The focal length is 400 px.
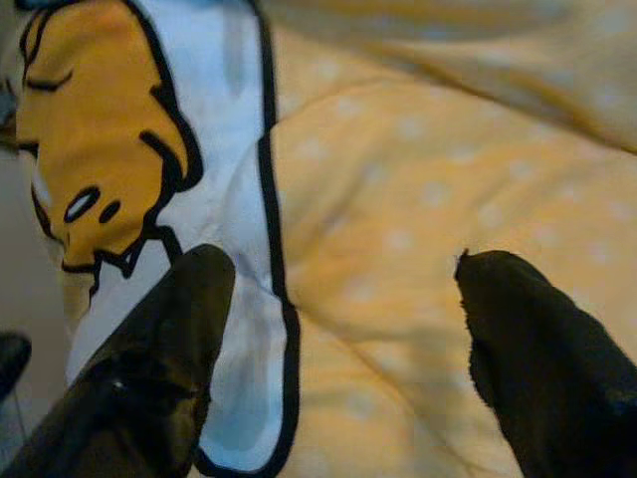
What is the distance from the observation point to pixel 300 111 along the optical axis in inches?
6.16

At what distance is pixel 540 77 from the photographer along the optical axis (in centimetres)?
16.2

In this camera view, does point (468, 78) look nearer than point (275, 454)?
No

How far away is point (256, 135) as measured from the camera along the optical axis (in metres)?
0.160

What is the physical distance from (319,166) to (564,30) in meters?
0.104

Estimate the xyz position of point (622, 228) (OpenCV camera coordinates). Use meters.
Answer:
(0.126, -0.003, 0.168)

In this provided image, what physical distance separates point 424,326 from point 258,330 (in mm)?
57

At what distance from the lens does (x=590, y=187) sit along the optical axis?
6.75 inches

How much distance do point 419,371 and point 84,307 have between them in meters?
0.141

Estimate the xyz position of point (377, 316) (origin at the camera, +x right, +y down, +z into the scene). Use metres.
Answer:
(0.019, 0.028, 0.137)

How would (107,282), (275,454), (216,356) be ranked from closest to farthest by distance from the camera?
1. (216,356)
2. (275,454)
3. (107,282)

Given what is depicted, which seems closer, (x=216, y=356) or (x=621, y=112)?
(x=216, y=356)

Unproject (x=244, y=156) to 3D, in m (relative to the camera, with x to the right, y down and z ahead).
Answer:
(-0.031, -0.031, 0.158)

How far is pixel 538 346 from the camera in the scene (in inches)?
2.73

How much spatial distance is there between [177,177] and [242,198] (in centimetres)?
2.8

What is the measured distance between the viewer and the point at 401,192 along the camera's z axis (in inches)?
5.94

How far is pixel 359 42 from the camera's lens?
165mm

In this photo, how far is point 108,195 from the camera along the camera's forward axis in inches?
6.35

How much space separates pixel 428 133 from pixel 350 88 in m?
0.036

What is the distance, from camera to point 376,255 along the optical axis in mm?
142

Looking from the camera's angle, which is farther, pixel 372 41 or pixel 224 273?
pixel 372 41

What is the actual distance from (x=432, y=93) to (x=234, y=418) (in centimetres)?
14.6

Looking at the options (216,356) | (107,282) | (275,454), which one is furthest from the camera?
(107,282)
